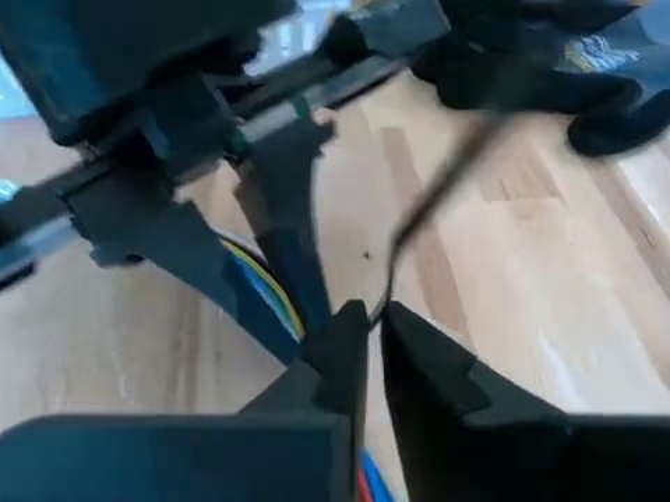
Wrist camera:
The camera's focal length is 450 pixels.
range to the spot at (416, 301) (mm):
193
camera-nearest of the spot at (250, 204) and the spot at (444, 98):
spot at (250, 204)
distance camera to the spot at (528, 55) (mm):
271
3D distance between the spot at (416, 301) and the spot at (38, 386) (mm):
148
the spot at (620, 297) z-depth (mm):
200
